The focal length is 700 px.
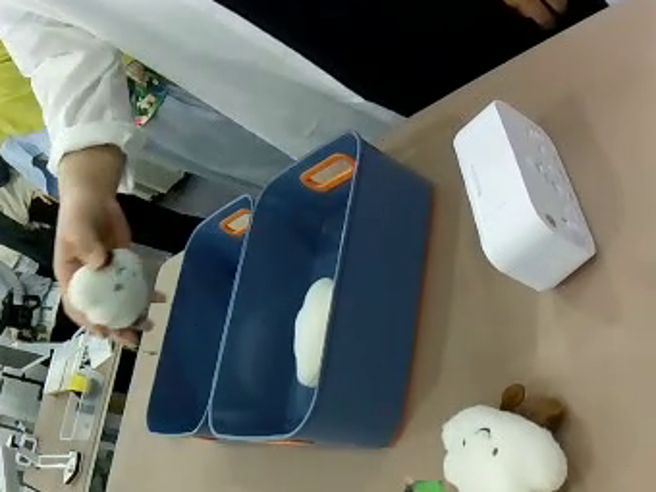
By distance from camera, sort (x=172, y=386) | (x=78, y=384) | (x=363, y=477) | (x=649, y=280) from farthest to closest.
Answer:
(x=78, y=384) → (x=172, y=386) → (x=363, y=477) → (x=649, y=280)

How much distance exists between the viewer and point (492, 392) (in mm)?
503

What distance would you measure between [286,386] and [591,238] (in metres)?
0.375

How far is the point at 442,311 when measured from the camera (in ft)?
1.930

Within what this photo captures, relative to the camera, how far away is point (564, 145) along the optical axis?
0.530 m

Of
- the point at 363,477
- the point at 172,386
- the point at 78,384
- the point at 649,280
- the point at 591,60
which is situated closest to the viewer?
the point at 649,280

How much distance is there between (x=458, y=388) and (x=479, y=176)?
0.167m

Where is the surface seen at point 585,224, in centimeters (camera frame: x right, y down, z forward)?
(18.2, -1.7, 47.1)

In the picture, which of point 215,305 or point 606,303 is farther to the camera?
point 215,305

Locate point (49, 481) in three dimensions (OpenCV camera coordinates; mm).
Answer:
(-940, 792, 2139)

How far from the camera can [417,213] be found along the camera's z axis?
0.630 meters

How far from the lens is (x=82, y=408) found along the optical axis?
2.080 metres

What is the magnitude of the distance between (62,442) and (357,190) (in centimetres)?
194.0

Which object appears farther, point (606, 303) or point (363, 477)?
point (363, 477)

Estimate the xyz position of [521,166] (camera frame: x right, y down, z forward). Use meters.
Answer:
(0.132, -0.055, 0.463)

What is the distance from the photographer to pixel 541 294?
497mm

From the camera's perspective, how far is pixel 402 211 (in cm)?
61.5

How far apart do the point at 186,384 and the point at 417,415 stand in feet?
1.307

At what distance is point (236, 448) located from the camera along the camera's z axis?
818 mm

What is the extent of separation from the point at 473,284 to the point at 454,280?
0.083 feet

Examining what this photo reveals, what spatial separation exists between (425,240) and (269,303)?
20.0cm

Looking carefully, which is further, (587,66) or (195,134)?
(195,134)

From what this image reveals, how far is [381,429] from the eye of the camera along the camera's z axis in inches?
22.16
